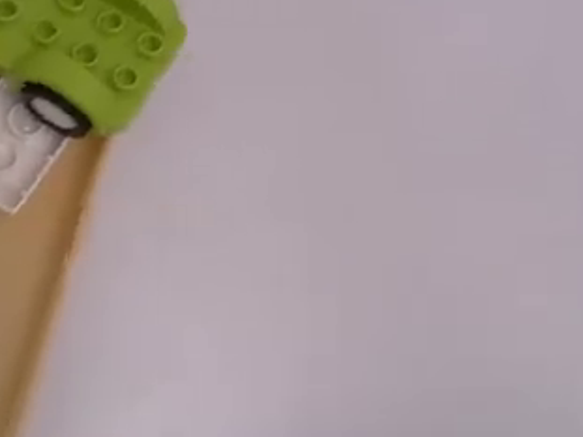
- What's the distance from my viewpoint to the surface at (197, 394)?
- Approx. 29.2 centimetres.
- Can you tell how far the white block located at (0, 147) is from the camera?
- Approx. 26.4 centimetres.
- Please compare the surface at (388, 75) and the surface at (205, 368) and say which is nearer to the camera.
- The surface at (205, 368).
